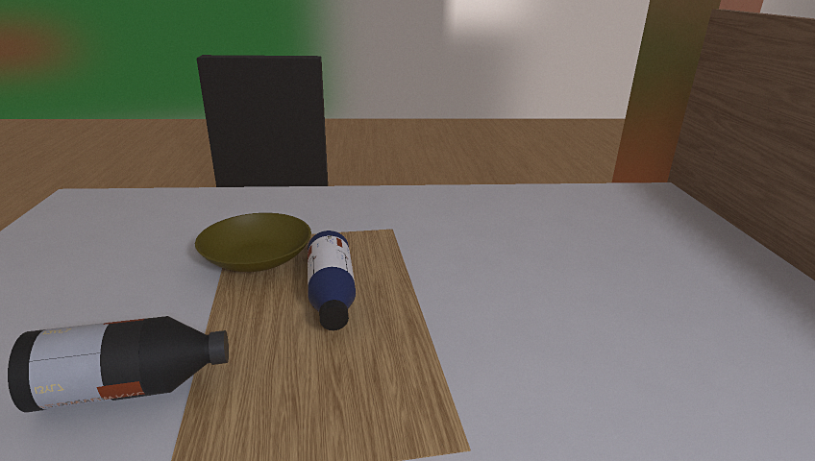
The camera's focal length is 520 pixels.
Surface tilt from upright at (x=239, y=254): 90 deg
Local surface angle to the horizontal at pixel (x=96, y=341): 21 deg
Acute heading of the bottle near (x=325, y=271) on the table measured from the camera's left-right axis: 80 deg
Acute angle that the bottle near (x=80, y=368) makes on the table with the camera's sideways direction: 13 deg
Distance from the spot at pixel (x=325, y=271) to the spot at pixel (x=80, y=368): 240 mm
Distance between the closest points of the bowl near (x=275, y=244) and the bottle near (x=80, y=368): 132 mm
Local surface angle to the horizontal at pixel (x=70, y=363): 49 deg
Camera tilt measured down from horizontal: 26 deg
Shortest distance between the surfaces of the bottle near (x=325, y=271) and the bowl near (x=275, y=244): 5 mm
